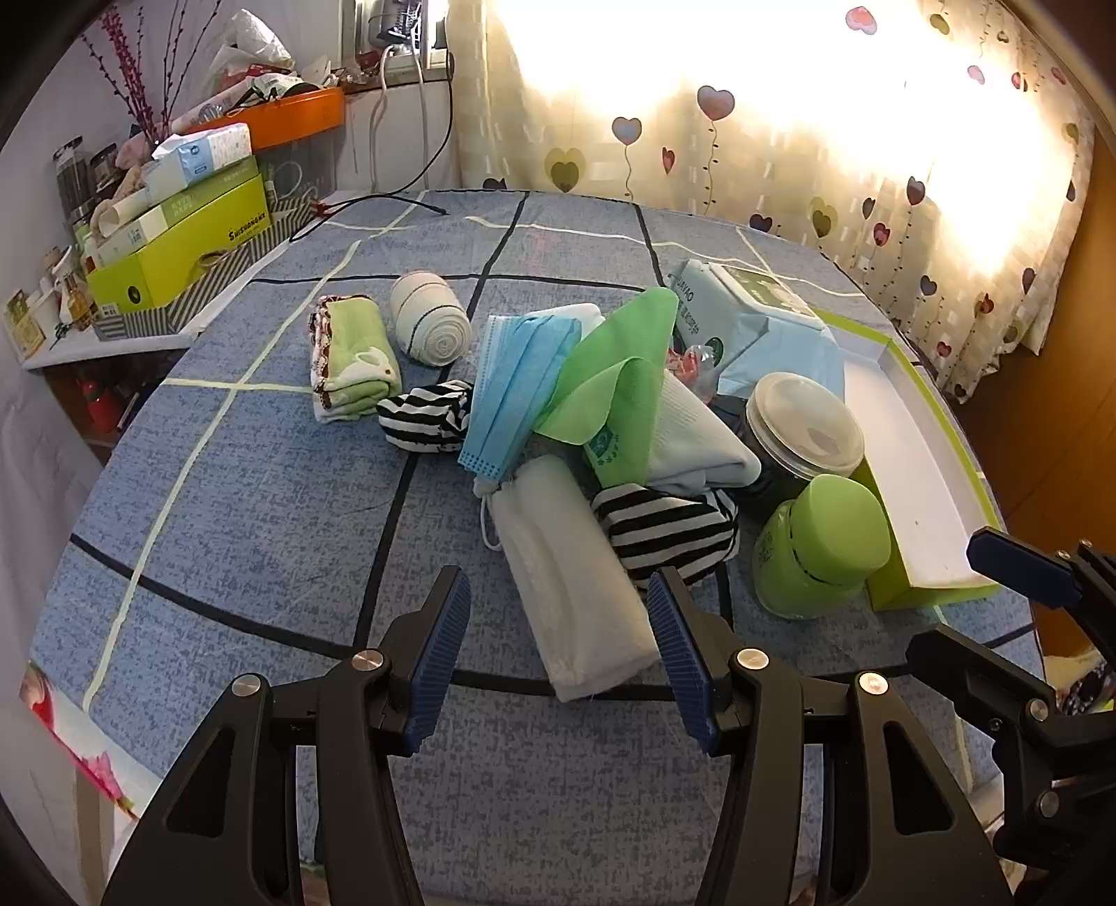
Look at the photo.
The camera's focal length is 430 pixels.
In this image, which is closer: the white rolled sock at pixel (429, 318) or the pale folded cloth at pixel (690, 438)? pale folded cloth
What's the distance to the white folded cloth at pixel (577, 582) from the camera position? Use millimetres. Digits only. 164
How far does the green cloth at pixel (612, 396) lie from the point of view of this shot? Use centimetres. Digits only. 17.4
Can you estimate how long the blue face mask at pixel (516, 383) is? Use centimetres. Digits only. 7.8
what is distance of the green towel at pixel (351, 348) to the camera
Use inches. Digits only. 9.4
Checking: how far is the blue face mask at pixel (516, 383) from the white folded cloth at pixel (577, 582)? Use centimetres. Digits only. 9.2
